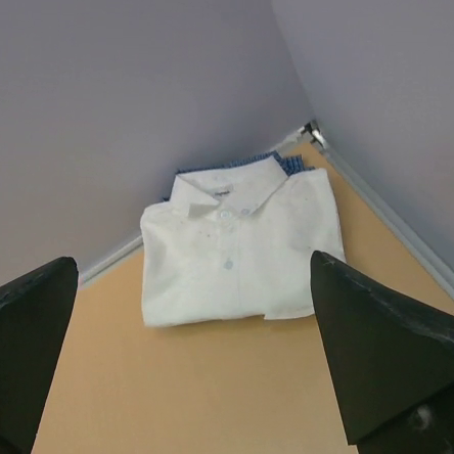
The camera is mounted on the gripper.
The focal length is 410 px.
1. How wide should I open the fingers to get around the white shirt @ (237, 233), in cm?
26.8 cm
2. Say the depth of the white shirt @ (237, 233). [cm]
54.2 cm
